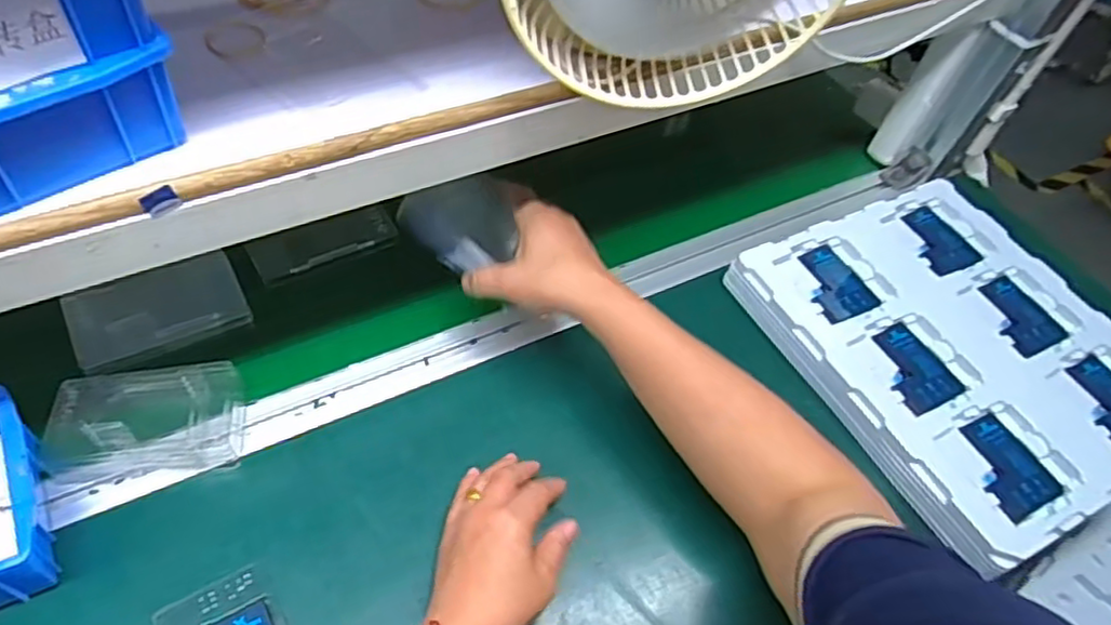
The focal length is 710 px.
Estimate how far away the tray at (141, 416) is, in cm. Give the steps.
Edge pixels: (42, 437), (242, 415)
True size ≈ 15.2 cm
Size in pixels = √((242 − 42)² + (437 − 415)²) = 201 px
Distance = focal length × true size ÷ size in pixels = 710 × 15.2 ÷ 201 = 53.7 cm
